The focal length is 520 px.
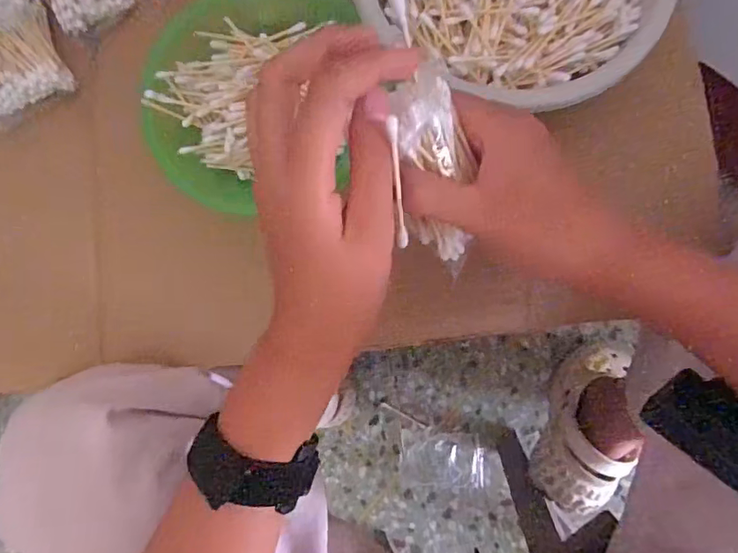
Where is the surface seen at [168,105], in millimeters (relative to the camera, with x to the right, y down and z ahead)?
(-132, -113, 339)

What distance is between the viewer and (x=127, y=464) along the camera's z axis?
27.8cm

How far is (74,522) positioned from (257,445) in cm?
12.3

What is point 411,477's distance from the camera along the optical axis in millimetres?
750

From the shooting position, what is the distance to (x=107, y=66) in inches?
15.31

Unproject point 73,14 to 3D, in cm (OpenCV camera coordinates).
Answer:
(-21.6, -19.2, 37.7)

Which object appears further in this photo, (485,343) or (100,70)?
(485,343)

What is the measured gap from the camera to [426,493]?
0.748 metres

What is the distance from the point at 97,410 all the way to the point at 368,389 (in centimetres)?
53.6

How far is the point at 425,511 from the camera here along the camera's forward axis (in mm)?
748

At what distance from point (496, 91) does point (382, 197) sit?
150 millimetres

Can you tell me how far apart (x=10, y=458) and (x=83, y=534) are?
0.057 meters

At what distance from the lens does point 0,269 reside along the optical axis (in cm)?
40.3

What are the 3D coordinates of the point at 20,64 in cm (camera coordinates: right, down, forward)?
(-25.0, -15.2, 37.0)

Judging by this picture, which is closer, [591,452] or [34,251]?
[34,251]

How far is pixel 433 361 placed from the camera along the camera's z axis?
777 mm

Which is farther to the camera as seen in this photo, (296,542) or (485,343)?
(485,343)

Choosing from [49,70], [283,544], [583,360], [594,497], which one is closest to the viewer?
[283,544]

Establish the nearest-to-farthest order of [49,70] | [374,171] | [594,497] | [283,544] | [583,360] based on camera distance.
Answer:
[374,171] → [283,544] → [49,70] → [594,497] → [583,360]

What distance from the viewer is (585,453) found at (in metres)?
0.572

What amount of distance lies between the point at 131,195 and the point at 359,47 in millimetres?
271

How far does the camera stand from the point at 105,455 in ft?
0.901

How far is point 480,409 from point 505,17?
57.6 cm
